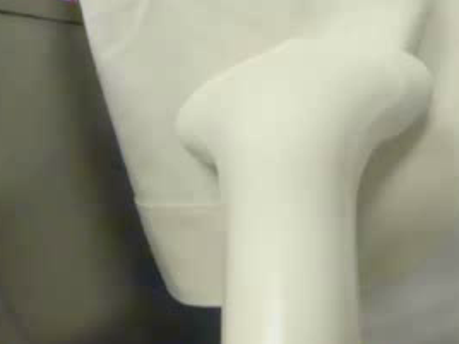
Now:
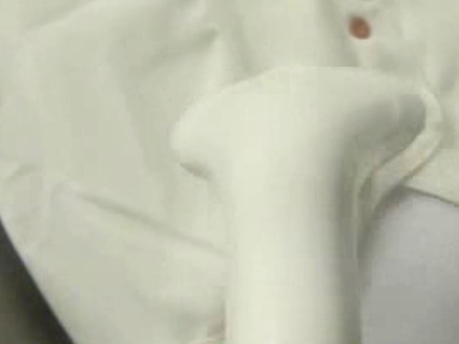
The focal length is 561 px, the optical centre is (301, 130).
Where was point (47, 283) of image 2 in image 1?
[117, 98]
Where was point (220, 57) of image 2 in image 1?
out of view
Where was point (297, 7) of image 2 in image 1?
out of view
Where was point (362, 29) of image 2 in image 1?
out of view
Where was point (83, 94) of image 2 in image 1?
out of view
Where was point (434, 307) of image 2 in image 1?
out of view
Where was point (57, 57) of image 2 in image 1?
out of view
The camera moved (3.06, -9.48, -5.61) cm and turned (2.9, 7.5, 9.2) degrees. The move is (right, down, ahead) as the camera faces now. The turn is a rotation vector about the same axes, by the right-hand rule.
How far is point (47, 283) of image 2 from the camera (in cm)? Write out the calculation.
Match in image 1: (117, 98)
Lens distortion: too large to triangulate
Depth ≈ 30.6 cm
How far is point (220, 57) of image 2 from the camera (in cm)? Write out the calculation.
Match in image 1: out of view, so can't triangulate
Depth ≈ 33.7 cm
